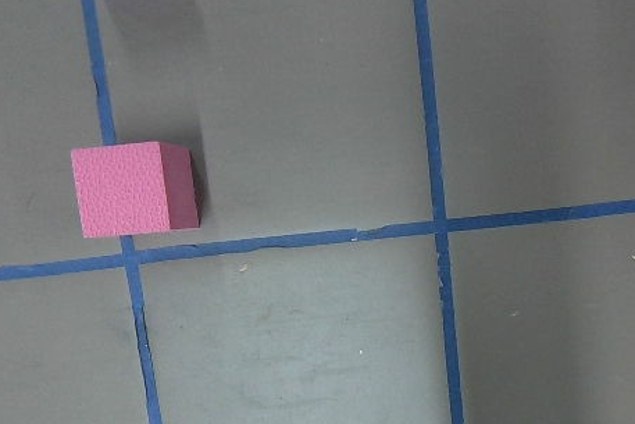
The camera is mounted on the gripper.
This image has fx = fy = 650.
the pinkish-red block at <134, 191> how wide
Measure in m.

I'd say 0.079 meters.

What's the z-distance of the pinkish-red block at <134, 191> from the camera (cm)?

Maybe 43.2 centimeters.

